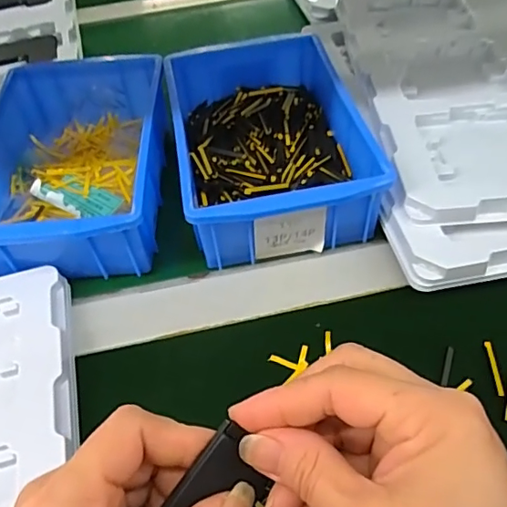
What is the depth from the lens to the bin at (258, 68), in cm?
40.3
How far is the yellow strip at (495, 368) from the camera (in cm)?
30.1
